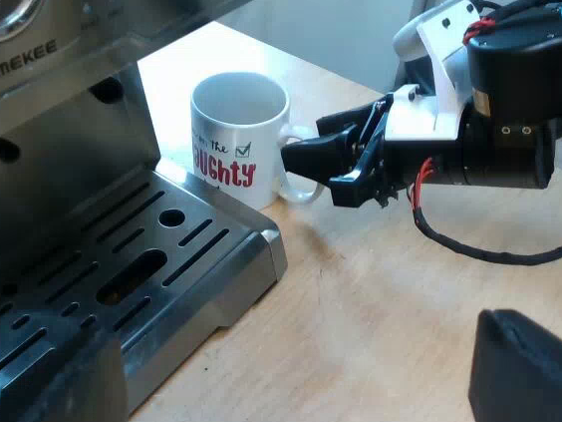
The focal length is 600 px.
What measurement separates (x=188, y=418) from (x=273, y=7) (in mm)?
1215

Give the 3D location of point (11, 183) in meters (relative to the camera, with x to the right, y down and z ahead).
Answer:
(-0.164, -0.017, 0.371)

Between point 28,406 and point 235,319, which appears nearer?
point 28,406

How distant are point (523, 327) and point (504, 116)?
0.864ft

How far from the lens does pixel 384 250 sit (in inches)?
19.86

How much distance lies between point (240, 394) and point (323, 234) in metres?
0.165

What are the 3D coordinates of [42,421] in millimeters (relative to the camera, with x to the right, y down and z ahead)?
(-32, 29, 82)

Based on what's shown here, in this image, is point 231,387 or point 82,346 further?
point 231,387

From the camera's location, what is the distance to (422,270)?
49.2 centimetres

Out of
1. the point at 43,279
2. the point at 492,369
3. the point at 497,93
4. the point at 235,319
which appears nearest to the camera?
the point at 492,369

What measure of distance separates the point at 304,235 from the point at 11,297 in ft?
0.763

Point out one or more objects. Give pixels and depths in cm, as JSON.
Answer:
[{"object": "wooden table", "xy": [382, 323], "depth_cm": 45.0}, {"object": "espresso machine", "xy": [43, 84], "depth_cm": 23.0}, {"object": "drip tray", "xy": [252, 263], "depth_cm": 42.0}]

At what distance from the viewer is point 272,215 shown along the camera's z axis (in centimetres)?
52.6

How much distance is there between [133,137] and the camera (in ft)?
1.472

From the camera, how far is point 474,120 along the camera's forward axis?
369mm

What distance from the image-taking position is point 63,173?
405 millimetres

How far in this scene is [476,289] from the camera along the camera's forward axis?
0.481 metres

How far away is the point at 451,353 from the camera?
43.5cm
